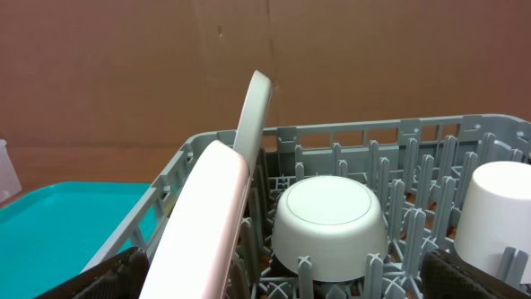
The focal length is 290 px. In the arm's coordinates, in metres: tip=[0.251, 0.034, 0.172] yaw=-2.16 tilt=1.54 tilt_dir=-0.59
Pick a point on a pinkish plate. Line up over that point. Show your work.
Pinkish plate: pixel (194, 231)
Spot straight below the gripper: below the picture
Gap right in the picture ~ -0.032 m
Gap up in the picture ~ 0.014 m
Picture right, in the arm's axes = (cos(yaw), sin(yaw)) = (cos(-2.16), sin(-2.16)) = (-0.556, -0.831)
Picture up, in the arm's axes = (-sin(yaw), cos(yaw)) = (0.831, -0.556)
Move = gap right * picture right + gap up * picture up = -0.032 * (-0.556, -0.831) + 0.014 * (0.831, -0.556) = (0.029, 0.019) m
New position = tip + move = (0.251, 0.034) + (0.029, 0.019) = (0.280, 0.053) m
Distance to move = sqrt(0.029**2 + 0.019**2) = 0.035 m
Already lined up (within 0.02 m)? 0.035 >= 0.02, so no
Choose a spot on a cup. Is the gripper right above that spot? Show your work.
Cup: pixel (507, 216)
Spot straight below the gripper: below the picture
Gap right in the picture ~ 0.172 m
Gap up in the picture ~ 0.116 m
Picture right, in the arm's axes = (cos(yaw), sin(yaw)) = (cos(-2.16), sin(-2.16)) = (-0.556, -0.831)
Picture up, in the arm's axes = (-sin(yaw), cos(yaw)) = (0.831, -0.556)
Move = gap right * picture right + gap up * picture up = 0.172 * (-0.556, -0.831) + 0.116 * (0.831, -0.556) = (0.001, -0.207) m
New position = tip + move = (0.251, 0.034) + (0.001, -0.207) = (0.252, -0.173) m
Distance to move = sqrt(0.001**2 + (-0.207)**2) = 0.207 m
Lined up (within 0.02 m)? 0.207 >= 0.02, so no
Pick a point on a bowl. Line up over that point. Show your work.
Bowl: pixel (327, 220)
Spot straight below the gripper: below the picture
Gap right in the picture ~ 0.032 m
Gap up in the picture ~ 0.132 m
Picture right, in the arm's axes = (cos(yaw), sin(yaw)) = (cos(-2.16), sin(-2.16)) = (-0.556, -0.831)
Picture up, in the arm's axes = (-sin(yaw), cos(yaw)) = (0.831, -0.556)
Move = gap right * picture right + gap up * picture up = 0.032 * (-0.556, -0.831) + 0.132 * (0.831, -0.556) = (0.092, -0.100) m
New position = tip + move = (0.251, 0.034) + (0.092, -0.100) = (0.343, -0.066) m
Distance to move = sqrt(0.092**2 + (-0.100)**2) = 0.136 m
Already lined up (within 0.02 m)? 0.136 >= 0.02, so no
